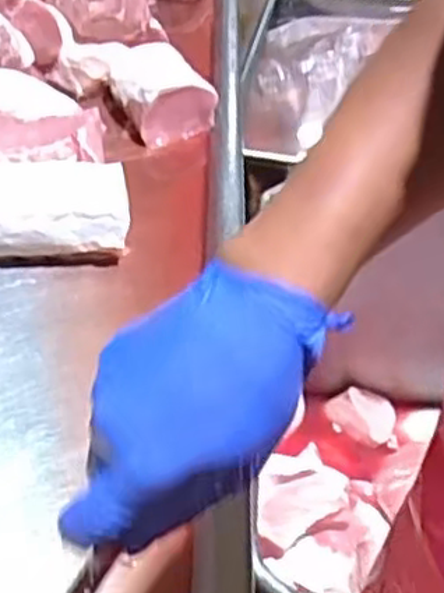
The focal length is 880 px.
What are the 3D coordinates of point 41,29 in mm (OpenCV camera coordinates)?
(-250, -371, 1180)

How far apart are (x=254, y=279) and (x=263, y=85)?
1302 mm

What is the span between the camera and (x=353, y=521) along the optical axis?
1286 millimetres

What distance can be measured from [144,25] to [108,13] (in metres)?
0.061

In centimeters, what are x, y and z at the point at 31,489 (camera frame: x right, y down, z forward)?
(-15.2, 15.4, 69.8)

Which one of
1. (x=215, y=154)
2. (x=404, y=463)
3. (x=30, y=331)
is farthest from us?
(x=404, y=463)

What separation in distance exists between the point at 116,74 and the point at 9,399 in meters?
0.601

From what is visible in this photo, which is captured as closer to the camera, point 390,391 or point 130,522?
point 130,522

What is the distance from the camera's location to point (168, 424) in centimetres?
36.1

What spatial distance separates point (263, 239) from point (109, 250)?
54.9 cm

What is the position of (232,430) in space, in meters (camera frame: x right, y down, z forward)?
(0.004, 0.054, 0.363)

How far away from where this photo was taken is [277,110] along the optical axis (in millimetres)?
1583

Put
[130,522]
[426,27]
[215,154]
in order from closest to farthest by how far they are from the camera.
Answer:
1. [130,522]
2. [426,27]
3. [215,154]

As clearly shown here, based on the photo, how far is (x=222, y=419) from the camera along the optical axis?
1.192 feet

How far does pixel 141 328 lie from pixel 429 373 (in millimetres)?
1180

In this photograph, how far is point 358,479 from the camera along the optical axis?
1.393 metres

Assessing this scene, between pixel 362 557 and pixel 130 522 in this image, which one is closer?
pixel 130 522

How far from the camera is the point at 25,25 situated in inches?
46.10

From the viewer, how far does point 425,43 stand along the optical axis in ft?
1.368

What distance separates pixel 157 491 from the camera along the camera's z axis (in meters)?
0.359

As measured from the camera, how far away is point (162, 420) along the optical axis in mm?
361

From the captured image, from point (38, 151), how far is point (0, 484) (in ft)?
1.407

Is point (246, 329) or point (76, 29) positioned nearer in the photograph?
point (246, 329)
